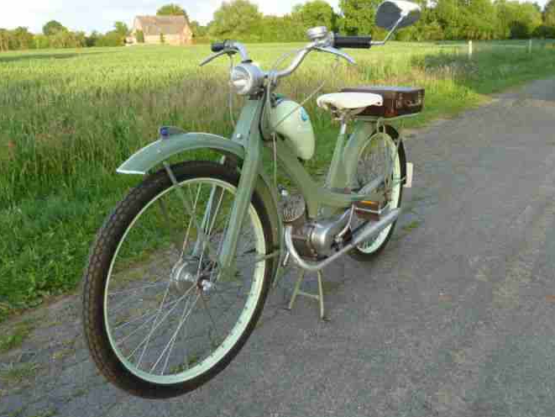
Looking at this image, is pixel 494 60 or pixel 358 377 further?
pixel 494 60

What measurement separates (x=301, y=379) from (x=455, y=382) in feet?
2.22

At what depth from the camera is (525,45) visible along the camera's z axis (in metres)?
33.9

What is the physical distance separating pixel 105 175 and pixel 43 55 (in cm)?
3592

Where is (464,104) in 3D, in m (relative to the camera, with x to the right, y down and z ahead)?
(4.13, -2.29, 10.54)

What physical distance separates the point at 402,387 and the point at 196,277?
1014 millimetres

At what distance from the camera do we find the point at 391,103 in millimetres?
2970

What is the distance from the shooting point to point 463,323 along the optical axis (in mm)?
2585

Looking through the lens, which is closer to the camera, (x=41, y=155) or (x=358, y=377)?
(x=358, y=377)

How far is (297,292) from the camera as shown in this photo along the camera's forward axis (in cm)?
275

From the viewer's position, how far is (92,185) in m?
4.63

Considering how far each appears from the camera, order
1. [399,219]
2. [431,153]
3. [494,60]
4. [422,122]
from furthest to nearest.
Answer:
[494,60], [422,122], [431,153], [399,219]

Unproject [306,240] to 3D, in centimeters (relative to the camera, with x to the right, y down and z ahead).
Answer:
(15, 16, 250)

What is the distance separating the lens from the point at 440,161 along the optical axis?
596 centimetres

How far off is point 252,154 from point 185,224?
2.12ft

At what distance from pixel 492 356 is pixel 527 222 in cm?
204

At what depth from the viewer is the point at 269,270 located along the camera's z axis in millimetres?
2342

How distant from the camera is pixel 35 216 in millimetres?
3936

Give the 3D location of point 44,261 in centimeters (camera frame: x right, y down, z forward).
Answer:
(-155, 35, 325)

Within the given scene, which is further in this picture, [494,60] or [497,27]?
[497,27]

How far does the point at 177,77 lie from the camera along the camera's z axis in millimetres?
9274

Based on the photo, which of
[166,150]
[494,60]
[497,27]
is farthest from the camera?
[497,27]

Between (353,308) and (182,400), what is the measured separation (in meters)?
1.12
